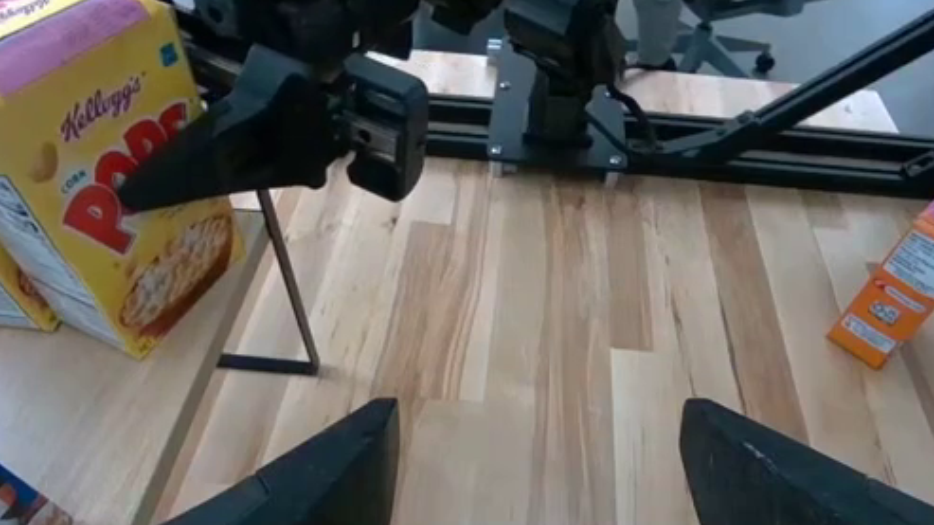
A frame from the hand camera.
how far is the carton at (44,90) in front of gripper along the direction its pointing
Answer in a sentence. Projected onto the approach axis, the distance from the fingertips to the carton at (44,90) comes to 0.092 meters.
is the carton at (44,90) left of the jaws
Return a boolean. True
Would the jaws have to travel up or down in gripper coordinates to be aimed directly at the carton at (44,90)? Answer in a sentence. In gripper coordinates, the vertical direction toward the carton at (44,90) is up.
